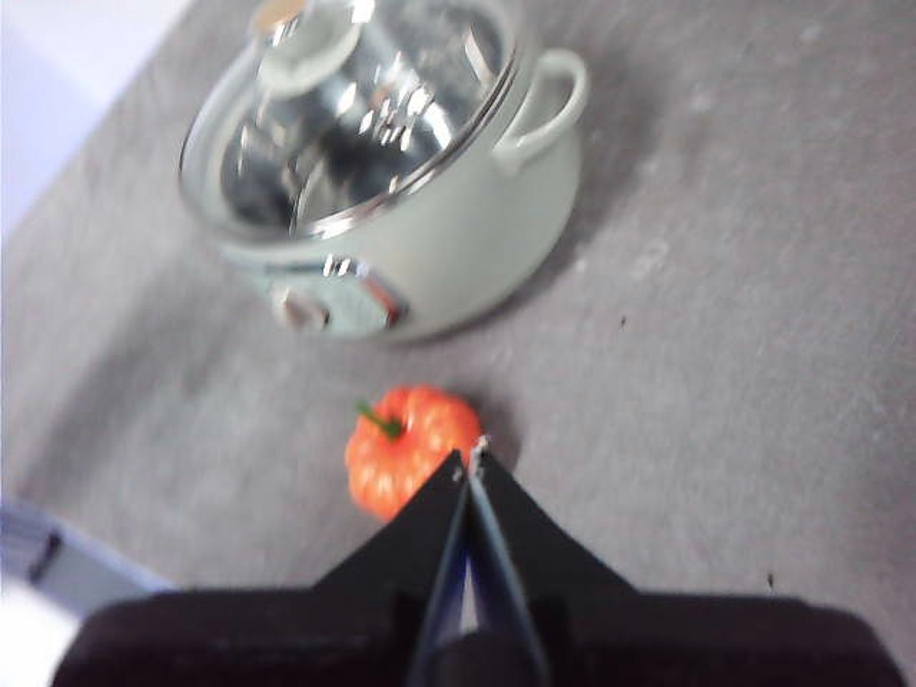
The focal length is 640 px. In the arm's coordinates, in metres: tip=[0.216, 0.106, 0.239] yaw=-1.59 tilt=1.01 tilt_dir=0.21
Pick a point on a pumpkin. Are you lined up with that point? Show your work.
Pumpkin: at (407, 447)
Spot straight below the gripper: (626, 647)
Gap right in the picture ≈ -0.100 m
Gap up in the picture ≈ 0.097 m
Picture right, in the arm's axes = (cos(yaw), sin(yaw)) = (cos(-1.59), sin(-1.59)) = (-0.019, -1.000)
Picture up, in the arm's axes = (-sin(yaw), cos(yaw)) = (1.000, -0.019)
Move = gap right * picture right + gap up * picture up = -0.100 * (-0.019, -1.000) + 0.097 * (1.000, -0.019) = (0.099, 0.098) m
Goal = tip + move = (0.216, 0.106) + (0.099, 0.098) = (0.315, 0.204) m
Length of the move = sqrt(0.099^2 + 0.098^2) = 0.139 m
Lined up (within 0.02 m)? 0.139 >= 0.02, so no
